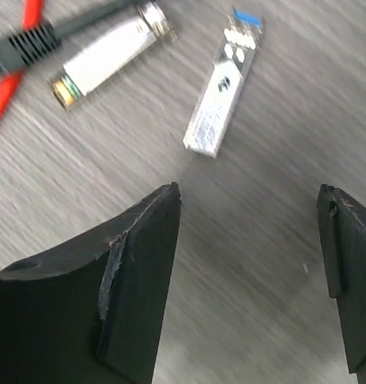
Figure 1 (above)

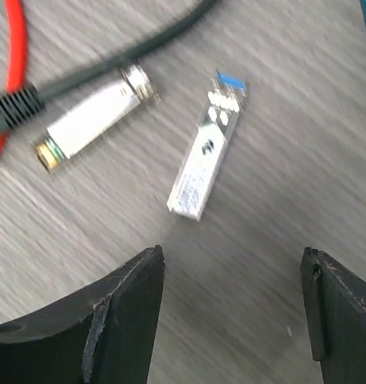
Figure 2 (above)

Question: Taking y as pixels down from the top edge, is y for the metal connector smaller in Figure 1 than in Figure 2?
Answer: yes

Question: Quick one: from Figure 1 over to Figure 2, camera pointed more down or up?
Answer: up

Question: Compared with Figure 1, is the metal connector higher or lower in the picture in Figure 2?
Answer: lower

